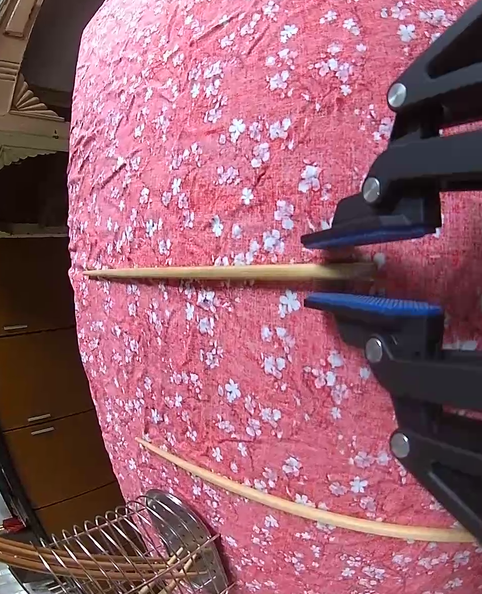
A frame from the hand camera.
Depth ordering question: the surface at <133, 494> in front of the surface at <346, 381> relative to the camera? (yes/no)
no

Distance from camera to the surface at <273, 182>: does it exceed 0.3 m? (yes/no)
no

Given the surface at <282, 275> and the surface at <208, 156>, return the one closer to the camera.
the surface at <282, 275>

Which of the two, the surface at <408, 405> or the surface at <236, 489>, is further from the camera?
the surface at <236, 489>

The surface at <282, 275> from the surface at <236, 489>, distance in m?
0.135 m

